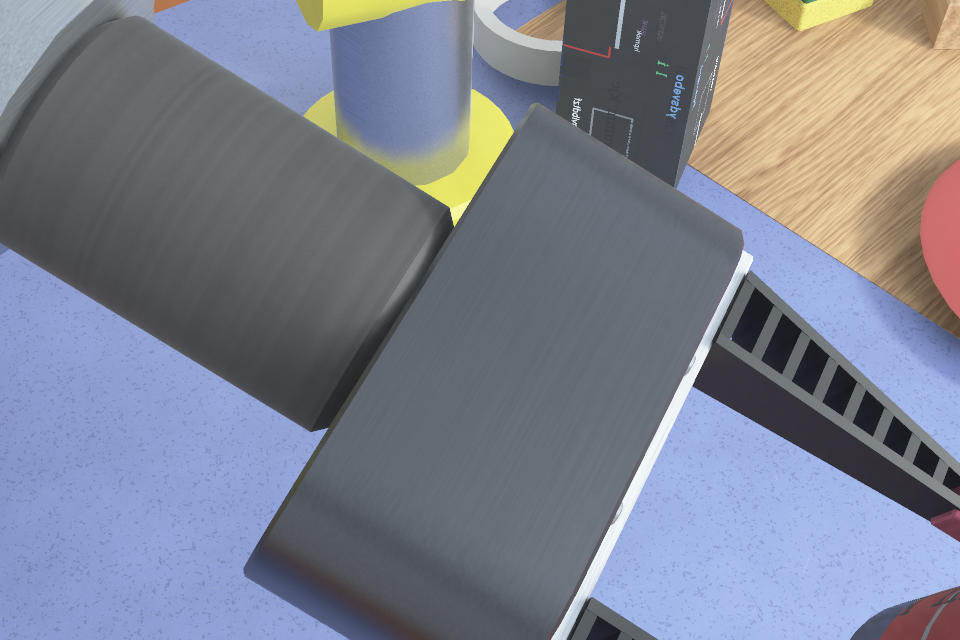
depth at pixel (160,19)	29.7 inches
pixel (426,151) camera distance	24.0 inches
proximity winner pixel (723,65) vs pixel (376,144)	Pixel (376,144)
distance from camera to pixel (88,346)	23.7 inches
